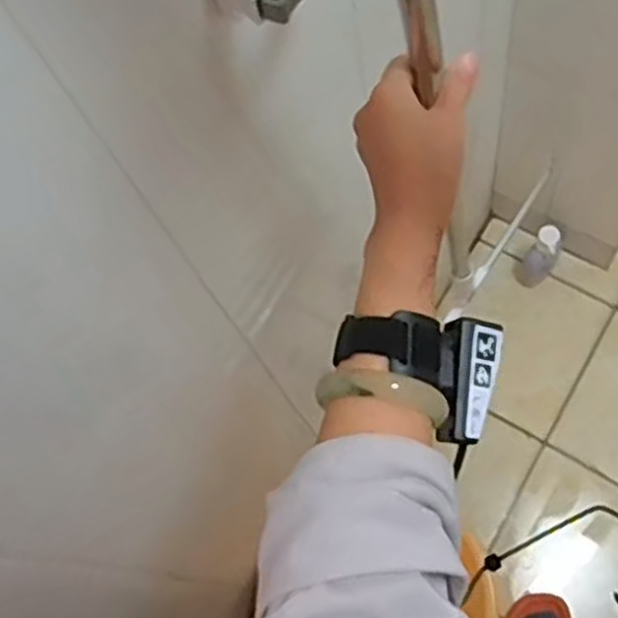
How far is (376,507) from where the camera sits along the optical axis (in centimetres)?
34.6

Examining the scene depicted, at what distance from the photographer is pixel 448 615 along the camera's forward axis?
34.2 cm

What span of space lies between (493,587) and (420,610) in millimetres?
1137

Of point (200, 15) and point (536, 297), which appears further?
point (536, 297)

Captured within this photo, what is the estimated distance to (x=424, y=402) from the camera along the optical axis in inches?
15.80

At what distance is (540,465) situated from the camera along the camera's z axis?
1.459 metres

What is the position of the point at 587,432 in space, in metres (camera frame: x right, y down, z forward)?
(0.530, 0.236, 1.476)

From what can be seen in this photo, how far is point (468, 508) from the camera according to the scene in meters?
1.404

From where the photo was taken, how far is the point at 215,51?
0.512 metres

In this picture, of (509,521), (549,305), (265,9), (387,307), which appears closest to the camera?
(387,307)

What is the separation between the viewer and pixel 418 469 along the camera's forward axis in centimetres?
36.5

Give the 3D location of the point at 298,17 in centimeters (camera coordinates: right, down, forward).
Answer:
(-0.9, -25.3, 68.0)

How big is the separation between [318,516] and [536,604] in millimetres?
1157

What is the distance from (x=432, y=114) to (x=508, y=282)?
1.161 m

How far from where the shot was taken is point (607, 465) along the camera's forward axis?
4.757 feet

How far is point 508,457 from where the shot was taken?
1.461m

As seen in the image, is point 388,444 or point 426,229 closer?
point 388,444

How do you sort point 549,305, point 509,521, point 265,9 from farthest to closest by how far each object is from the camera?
point 549,305, point 509,521, point 265,9

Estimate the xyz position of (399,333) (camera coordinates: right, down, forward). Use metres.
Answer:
(0.046, 0.012, 0.401)

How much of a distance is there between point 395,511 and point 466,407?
4.11 inches

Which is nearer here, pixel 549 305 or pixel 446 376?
pixel 446 376

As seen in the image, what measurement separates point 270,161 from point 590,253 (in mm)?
1044

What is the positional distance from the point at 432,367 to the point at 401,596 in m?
0.116
